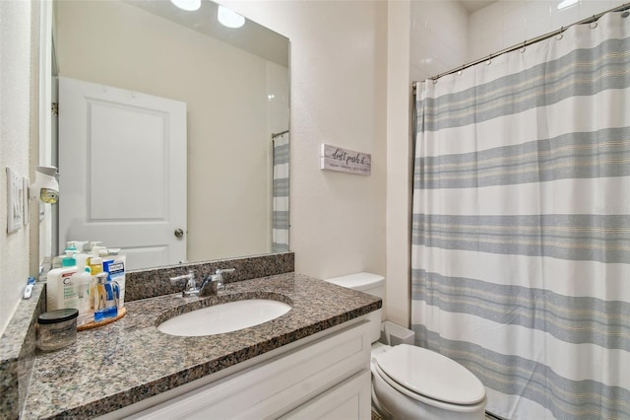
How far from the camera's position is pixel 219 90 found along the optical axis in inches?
45.9

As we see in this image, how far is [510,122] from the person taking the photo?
141 cm

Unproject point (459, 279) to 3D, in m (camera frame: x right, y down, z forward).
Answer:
(0.84, 0.40, 1.57)

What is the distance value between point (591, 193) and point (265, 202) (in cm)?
144

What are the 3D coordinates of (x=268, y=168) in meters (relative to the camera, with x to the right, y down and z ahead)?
(-0.23, -0.20, 1.31)

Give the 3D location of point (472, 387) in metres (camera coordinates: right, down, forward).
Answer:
(0.61, 0.69, 1.04)

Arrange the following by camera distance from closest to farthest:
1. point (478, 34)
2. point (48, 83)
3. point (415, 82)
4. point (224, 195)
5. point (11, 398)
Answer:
point (11, 398) < point (48, 83) < point (224, 195) < point (415, 82) < point (478, 34)

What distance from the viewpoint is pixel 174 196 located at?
105 cm

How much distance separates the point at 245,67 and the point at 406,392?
1543 millimetres

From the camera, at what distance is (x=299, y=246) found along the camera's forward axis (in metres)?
1.40

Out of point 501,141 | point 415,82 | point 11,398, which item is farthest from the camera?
point 415,82

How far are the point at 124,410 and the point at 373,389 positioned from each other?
1.06m

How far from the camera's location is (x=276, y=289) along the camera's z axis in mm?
1053

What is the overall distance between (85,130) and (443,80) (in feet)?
5.95

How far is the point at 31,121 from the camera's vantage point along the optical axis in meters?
0.69

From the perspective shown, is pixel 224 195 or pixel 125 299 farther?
pixel 224 195

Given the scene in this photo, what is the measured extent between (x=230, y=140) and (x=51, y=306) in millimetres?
816

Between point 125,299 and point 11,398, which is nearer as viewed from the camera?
point 11,398

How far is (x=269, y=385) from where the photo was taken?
0.65m

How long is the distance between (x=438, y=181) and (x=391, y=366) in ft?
3.51

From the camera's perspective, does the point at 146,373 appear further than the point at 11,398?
Yes

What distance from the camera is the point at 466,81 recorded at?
62.1 inches

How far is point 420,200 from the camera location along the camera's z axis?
5.68 ft
